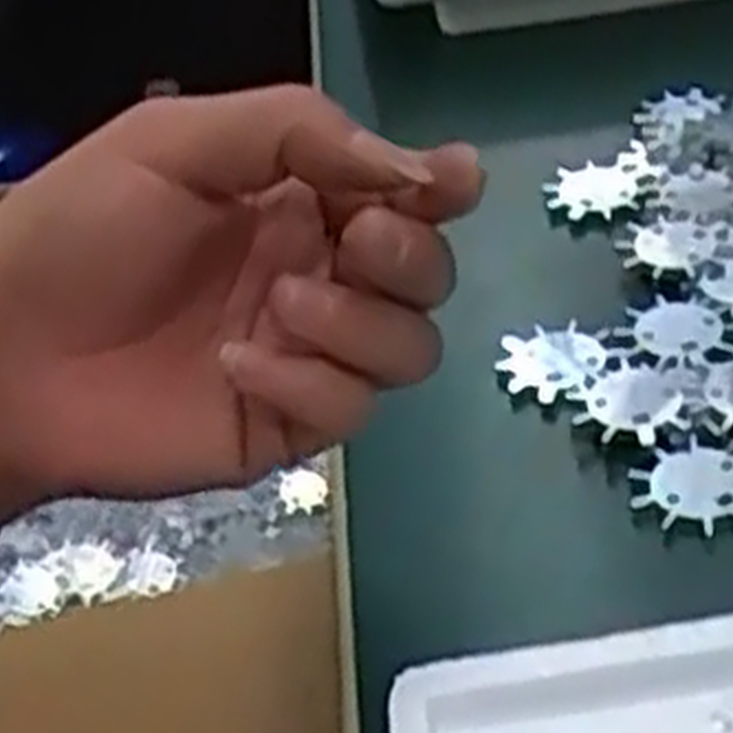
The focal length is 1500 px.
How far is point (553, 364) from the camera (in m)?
0.482
